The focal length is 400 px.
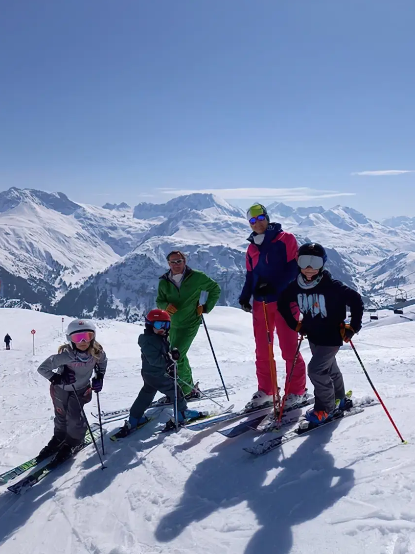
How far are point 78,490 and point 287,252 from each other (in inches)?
188

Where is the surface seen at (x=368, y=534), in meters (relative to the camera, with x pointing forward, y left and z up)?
(3.63, -1.51, -2.40)

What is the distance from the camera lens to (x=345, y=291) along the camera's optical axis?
217 inches

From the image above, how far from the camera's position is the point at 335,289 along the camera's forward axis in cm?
559

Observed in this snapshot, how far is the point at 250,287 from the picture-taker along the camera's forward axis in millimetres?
6987

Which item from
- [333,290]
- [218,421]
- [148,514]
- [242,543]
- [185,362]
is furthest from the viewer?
[185,362]

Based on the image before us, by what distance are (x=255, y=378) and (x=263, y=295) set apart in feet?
17.5

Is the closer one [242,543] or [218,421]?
[242,543]

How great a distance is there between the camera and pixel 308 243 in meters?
5.52

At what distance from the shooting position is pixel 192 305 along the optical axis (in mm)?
7921

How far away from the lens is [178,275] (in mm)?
7879

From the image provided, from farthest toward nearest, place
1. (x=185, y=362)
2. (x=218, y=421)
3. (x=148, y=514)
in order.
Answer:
(x=185, y=362) > (x=218, y=421) > (x=148, y=514)

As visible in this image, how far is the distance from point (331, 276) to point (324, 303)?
472 mm

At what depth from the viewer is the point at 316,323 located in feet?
18.7

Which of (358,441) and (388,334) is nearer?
(358,441)

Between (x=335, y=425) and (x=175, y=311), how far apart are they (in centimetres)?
356

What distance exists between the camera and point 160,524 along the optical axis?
4.49 m

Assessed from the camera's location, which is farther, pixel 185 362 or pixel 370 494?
pixel 185 362

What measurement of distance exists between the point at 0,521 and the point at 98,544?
1718 mm

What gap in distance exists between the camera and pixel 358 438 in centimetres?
550

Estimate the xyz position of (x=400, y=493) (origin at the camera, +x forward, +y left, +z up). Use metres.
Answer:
(4.10, -2.04, -2.28)

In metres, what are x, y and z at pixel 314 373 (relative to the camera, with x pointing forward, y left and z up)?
(5.74, -1.57, -1.41)

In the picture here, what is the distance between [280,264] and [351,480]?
133 inches
